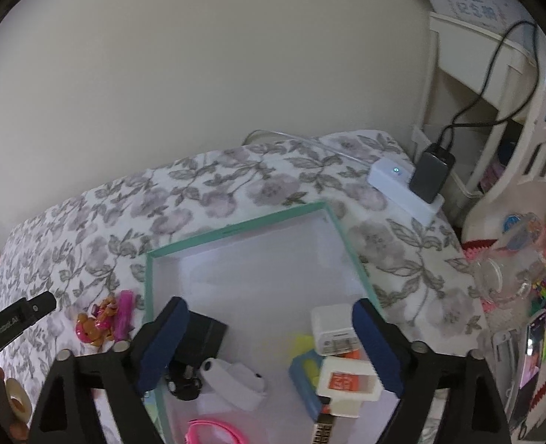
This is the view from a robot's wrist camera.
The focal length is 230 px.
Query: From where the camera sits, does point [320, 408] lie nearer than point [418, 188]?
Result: Yes.
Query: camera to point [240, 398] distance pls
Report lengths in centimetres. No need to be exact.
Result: 14 cm.
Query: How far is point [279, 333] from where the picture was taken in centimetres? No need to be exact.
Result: 21 cm.
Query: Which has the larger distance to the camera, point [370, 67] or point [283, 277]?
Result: Point [370, 67].
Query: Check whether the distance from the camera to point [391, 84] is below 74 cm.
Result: Yes.
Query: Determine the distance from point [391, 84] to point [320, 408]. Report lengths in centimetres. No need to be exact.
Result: 52 cm.
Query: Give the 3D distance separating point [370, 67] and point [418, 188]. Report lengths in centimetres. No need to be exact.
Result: 26 cm.
